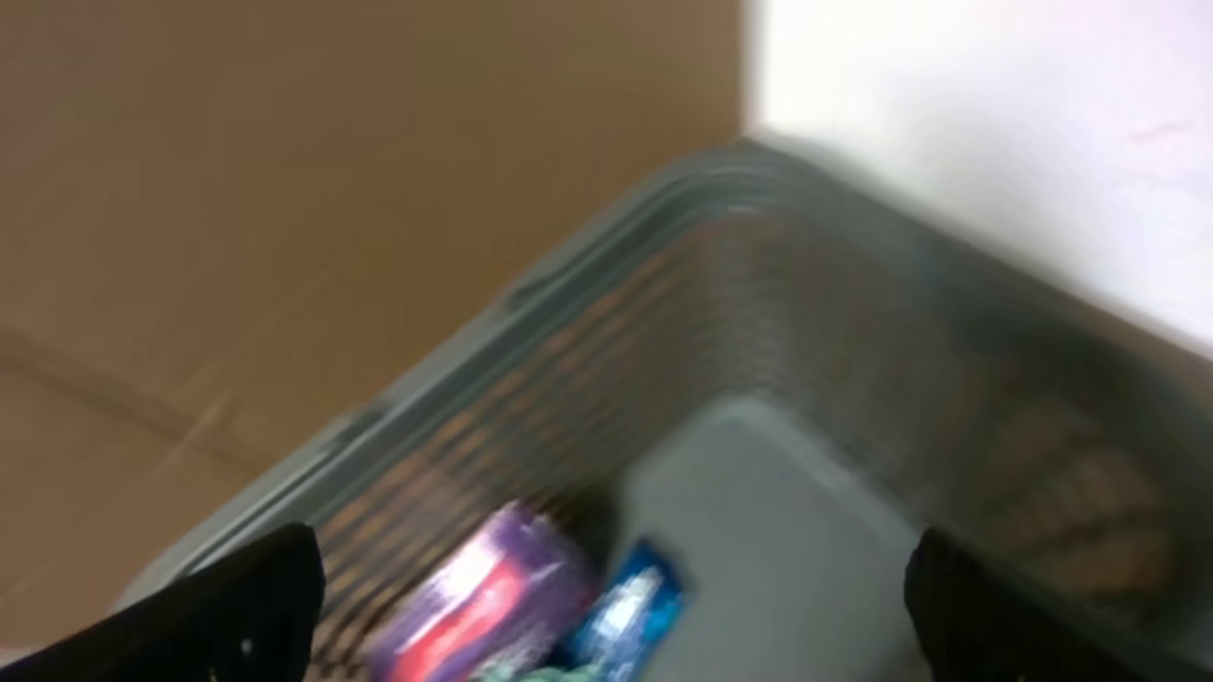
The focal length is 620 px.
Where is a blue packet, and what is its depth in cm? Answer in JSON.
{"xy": [637, 607], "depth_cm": 45.2}
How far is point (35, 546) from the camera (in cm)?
37.5
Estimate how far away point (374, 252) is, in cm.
40.4
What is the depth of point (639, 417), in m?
0.479
